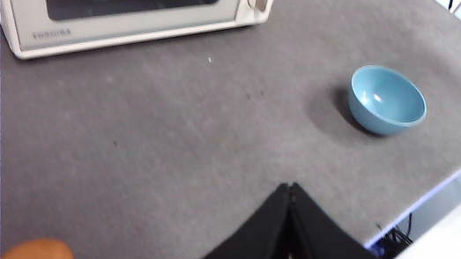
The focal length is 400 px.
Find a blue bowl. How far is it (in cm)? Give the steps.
Position in the image: (387, 99)
Edge pixels: (354, 72), (409, 127)
Size in pixels = sqrt((409 - 354)^2 + (127 - 72)^2) = 78 px
True size ≈ 11.7 cm
Depth = focal length * true size / size in pixels = 400 * 11.7 / 78 = 60.0 cm
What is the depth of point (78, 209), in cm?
40.5
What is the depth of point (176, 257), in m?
0.402
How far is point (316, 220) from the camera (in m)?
0.102
